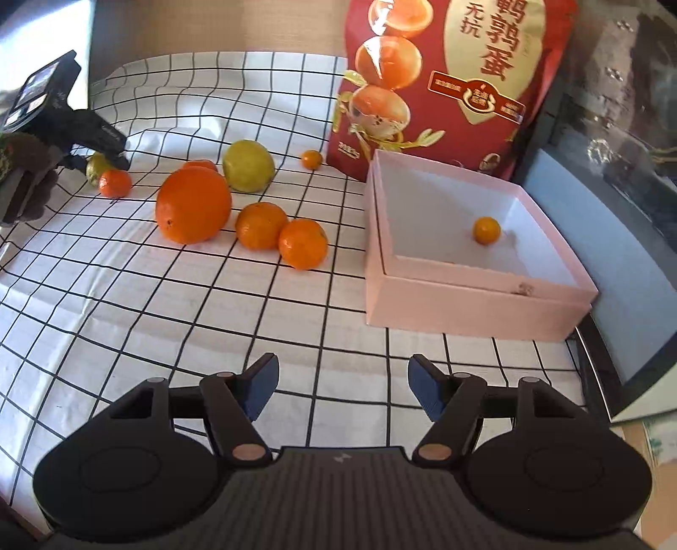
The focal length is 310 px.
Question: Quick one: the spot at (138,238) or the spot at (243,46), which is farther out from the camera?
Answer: The spot at (243,46)

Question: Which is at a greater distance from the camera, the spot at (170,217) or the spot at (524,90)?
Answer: The spot at (524,90)

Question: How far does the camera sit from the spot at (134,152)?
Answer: 0.372 metres

